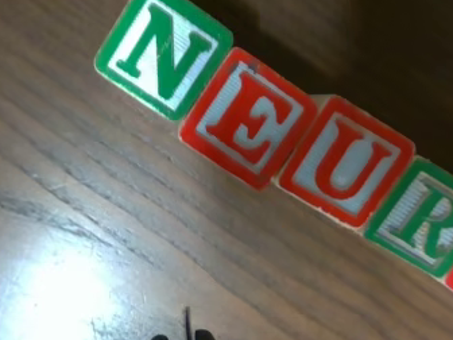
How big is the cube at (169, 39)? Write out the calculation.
Physical size ≈ 2.9 cm
Opposite edges: (133, 94), (193, 4)
Size in pixels = √((193 - 133)² + (94 - 4)²) = 108 px
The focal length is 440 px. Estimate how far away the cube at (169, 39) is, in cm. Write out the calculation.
Distance from the camera = focal length × physical size / size in pixels = 440 × 2.9 / 108 = 11.8 cm
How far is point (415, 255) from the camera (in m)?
0.132
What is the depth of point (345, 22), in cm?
14.4
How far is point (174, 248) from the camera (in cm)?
16.5
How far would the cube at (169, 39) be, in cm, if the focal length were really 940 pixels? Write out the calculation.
Distance from the camera = focal length × physical size / size in pixels = 940 × 2.9 / 108 = 25.2 cm
